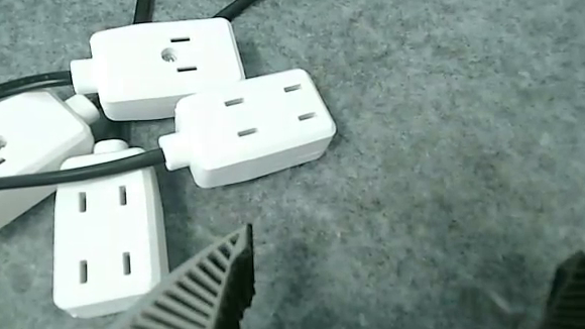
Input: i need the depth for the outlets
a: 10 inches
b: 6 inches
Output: b
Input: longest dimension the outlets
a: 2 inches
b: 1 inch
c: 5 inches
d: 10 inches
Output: a
